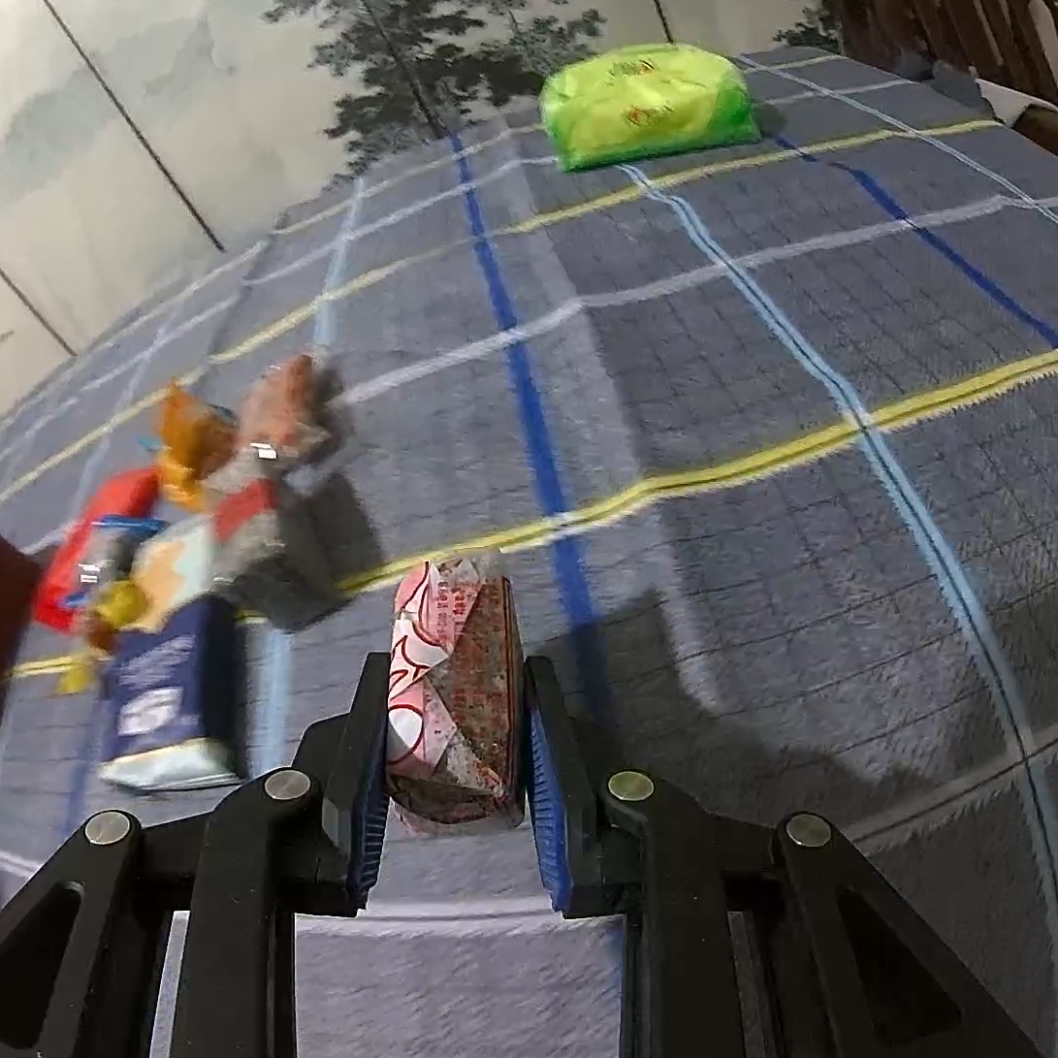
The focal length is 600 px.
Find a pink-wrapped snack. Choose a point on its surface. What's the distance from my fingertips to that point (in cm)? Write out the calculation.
Where the fingertips would meet: at (459, 681), depth ~ 12.9 cm
Pink-wrapped snack: at (454, 684), depth ~ 10.0 cm
Ahead = object depth - fingertip depth = 10.0 - 12.9 = -2.9 cm
Right of the fingertips ~ -0.1 cm
Down from the fingertips ~ -0.8 cm
Straight-line distance = sqrt(ahead**2 + right**2 + down**2) = sqrt((-2.9)**2 + (-0.1)**2 + (-0.8)**2) = 3.0 cm
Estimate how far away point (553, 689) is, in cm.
10.2
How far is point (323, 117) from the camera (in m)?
0.880
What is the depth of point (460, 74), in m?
0.836
